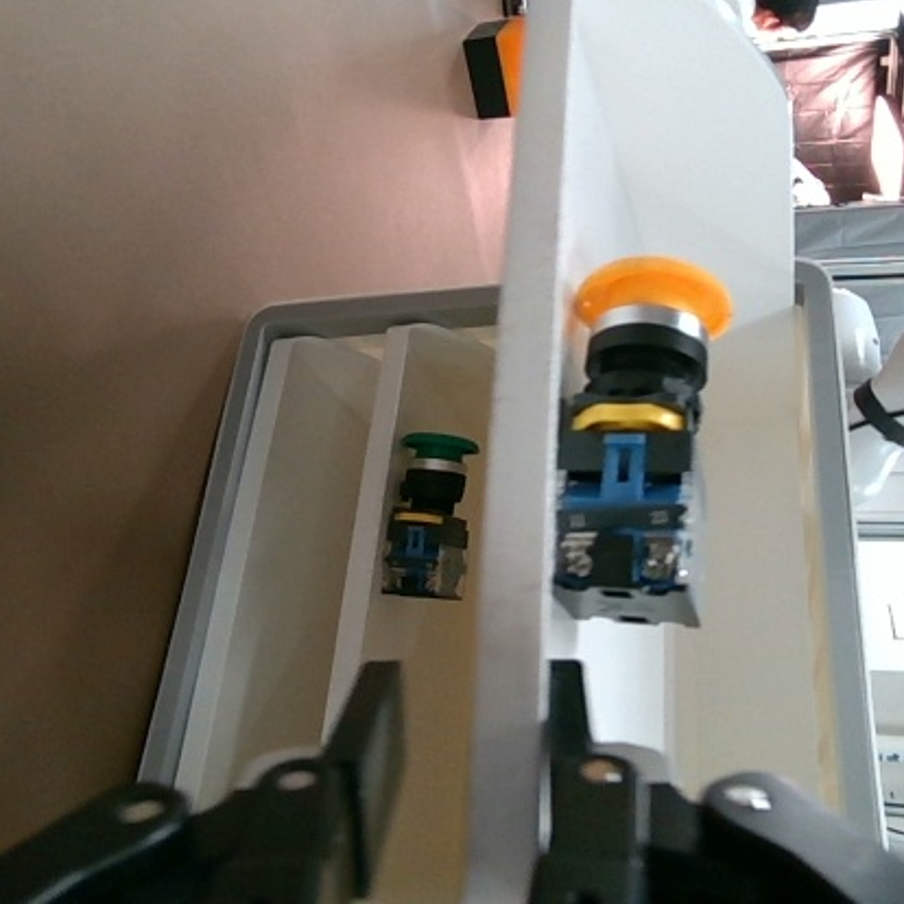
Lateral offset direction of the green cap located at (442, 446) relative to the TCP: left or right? left
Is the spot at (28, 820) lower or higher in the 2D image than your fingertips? lower
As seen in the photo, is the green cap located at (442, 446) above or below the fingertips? above
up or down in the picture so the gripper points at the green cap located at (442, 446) up
